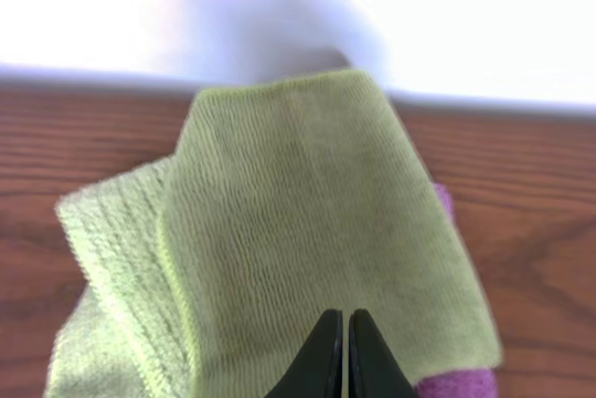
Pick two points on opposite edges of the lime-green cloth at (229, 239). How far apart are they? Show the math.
True size ≈ 14.9 cm
Edge pixels: (76, 254), (449, 220)
Size in pixels = √((449 - 76)² + (254 - 220)²) = 375 px
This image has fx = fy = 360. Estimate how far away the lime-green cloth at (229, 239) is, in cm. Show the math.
Depth = focal length · true size / size in pixels = 360 · 14.9 / 375 = 14.3 cm
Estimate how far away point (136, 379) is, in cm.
13.2
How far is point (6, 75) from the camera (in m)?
0.212
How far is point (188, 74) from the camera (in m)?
0.235
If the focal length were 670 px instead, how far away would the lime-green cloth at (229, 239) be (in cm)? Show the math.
Depth = focal length · true size / size in pixels = 670 · 14.9 / 375 = 26.6 cm
